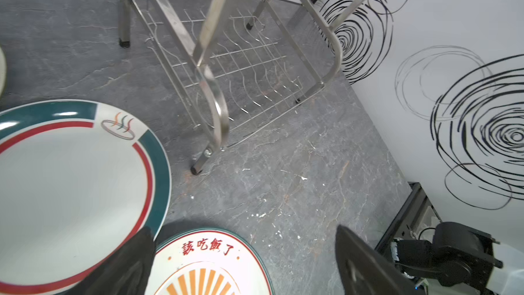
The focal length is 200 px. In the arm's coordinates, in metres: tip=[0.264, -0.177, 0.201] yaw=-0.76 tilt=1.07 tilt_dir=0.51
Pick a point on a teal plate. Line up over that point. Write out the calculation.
Teal plate: at (59, 188)
Spot straight below the gripper: (171, 242)
Gap right in the image ≈ -0.123 m
Gap up in the image ≈ 0.048 m
Image right, in the arm's axes = (cos(yaw), sin(yaw)) = (cos(-0.76), sin(-0.76)) = (0.725, -0.689)
Image up, in the arm's axes = (-sin(yaw), cos(yaw)) = (0.689, 0.725)
Move = gap right × image right + gap up × image up = -0.123 × (0.725, -0.689) + 0.048 × (0.689, 0.725) = (-0.056, 0.120) m
New position = tip + move = (0.264, -0.177) + (-0.056, 0.120) = (0.208, -0.057) m
Distance to move = √((-0.056)² + 0.120²) = 0.132 m
Lined up to begin with (within 0.02 m)? 0.132 ≥ 0.02, so no
